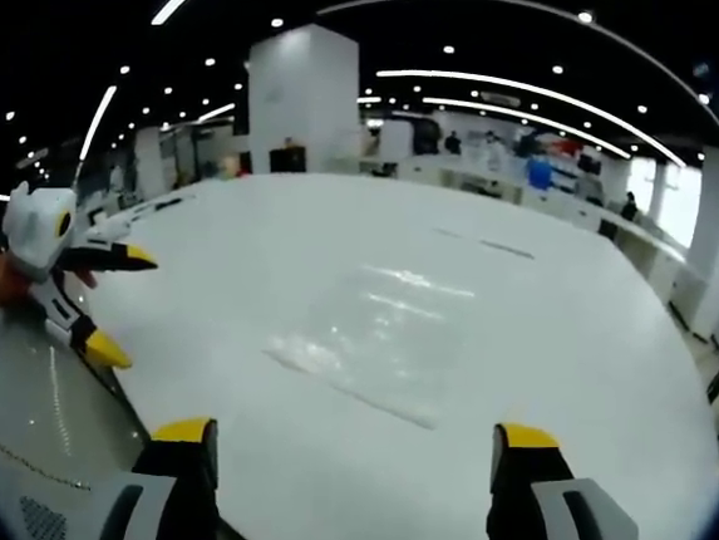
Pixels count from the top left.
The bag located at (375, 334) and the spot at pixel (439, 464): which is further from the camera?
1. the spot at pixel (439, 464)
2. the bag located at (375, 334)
2.
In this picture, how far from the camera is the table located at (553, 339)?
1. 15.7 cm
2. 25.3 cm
2.
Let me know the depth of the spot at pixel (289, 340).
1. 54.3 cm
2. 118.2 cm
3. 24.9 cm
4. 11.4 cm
3.
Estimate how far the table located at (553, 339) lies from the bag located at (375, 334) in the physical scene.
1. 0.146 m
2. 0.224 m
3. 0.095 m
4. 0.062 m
2.
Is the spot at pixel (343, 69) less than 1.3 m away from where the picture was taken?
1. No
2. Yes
1.
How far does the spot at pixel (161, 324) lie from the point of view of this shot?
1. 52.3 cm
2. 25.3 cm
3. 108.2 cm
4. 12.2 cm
2.
